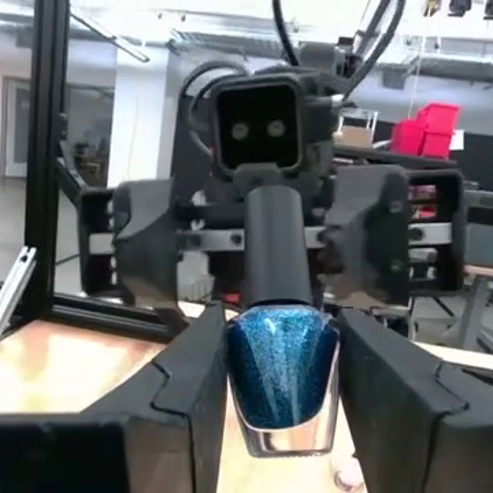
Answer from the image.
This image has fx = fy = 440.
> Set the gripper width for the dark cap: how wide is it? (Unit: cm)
1.5 cm
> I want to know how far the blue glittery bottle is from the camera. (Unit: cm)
8.7 cm
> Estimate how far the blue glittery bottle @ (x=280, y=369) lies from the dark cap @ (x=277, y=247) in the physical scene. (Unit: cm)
2.9 cm
